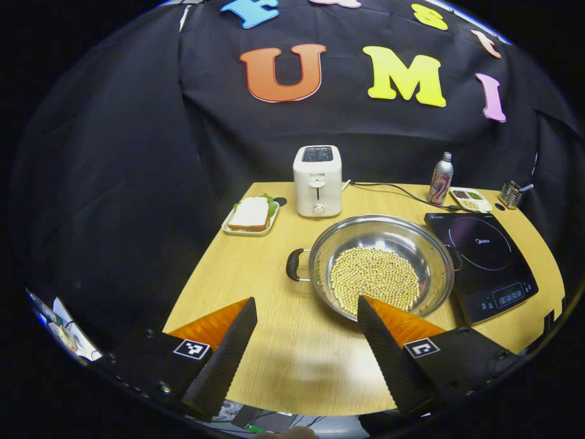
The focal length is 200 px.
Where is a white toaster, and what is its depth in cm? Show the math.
Position in the image: (318, 162)
Opposite edges: (294, 182), (341, 180)
Span in pixels = sqrt((341 - 294)**2 + (182 - 180)**2) = 47 px
Actual span ~ 10.9 cm
Depth = focal length * actual span / span in pixels = 200 * 10.9 / 47 = 46.4 cm
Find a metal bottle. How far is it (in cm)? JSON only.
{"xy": [443, 171], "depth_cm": 46.3}
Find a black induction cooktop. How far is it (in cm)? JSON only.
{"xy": [471, 227], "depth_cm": 37.1}
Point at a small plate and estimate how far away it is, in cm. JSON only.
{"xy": [232, 231], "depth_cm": 46.9}
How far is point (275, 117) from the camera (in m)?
0.64
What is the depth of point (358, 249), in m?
0.40
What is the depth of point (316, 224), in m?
0.50
